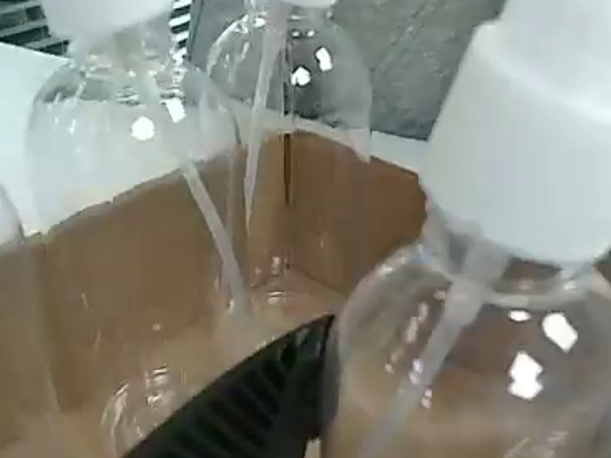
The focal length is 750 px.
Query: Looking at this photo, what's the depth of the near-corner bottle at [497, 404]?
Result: The depth is 3.9in.
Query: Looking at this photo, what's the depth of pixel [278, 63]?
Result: The depth is 7.7in.
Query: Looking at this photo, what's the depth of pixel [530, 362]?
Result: The depth is 3.9in.
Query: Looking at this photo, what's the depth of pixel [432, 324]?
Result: The depth is 3.9in.
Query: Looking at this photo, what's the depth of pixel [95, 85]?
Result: The depth is 6.4in.
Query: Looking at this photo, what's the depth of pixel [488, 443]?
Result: The depth is 4.0in.
